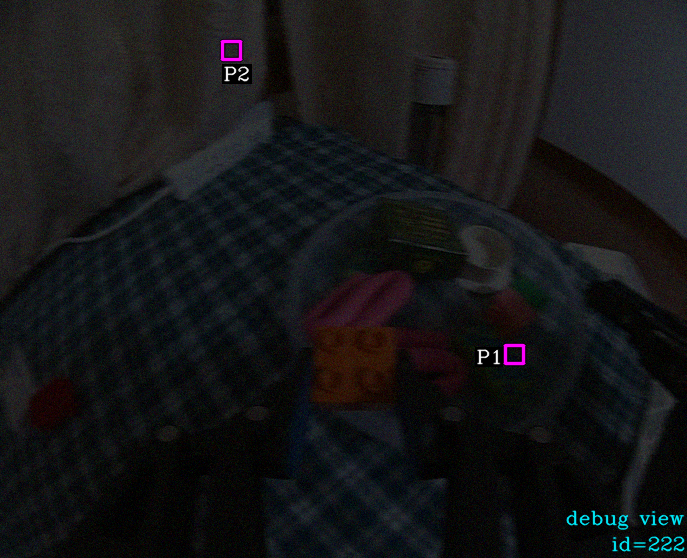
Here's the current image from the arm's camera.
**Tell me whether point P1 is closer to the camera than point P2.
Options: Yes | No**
Yes

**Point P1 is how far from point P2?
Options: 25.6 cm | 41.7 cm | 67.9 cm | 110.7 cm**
41.7 cm

